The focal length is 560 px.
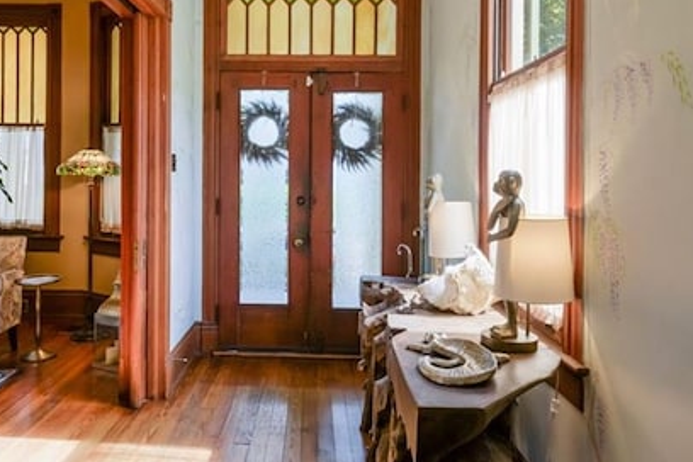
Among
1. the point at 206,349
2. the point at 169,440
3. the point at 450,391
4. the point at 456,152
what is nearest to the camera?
the point at 450,391

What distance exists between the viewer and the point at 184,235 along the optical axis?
3881 mm

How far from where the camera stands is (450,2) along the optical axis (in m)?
3.54

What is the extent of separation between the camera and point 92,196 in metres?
4.84

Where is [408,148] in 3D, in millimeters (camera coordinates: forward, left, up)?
(4274, -463, 640)

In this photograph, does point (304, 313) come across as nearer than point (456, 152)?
No

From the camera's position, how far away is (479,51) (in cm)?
294

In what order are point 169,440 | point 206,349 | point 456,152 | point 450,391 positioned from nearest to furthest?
point 450,391 < point 169,440 < point 456,152 < point 206,349

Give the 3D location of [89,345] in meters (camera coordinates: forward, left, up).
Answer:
(4.45, 2.10, -0.93)

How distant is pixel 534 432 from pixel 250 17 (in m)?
3.37

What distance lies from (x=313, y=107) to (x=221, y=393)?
2.13 m

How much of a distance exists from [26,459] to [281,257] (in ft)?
7.06

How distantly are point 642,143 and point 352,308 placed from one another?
310 centimetres

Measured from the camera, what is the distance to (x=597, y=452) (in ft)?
5.86

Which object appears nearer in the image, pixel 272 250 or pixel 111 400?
pixel 111 400

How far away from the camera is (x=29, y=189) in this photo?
489 cm

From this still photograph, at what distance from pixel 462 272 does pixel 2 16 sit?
4773 millimetres

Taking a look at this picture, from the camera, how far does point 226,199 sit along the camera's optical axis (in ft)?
13.9

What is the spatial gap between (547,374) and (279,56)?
314 cm

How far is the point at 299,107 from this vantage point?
4184 millimetres

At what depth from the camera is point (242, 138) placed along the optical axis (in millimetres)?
4197

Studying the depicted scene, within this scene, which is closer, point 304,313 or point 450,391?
point 450,391

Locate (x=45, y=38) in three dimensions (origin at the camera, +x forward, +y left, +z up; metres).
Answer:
(4.75, 2.76, 1.76)
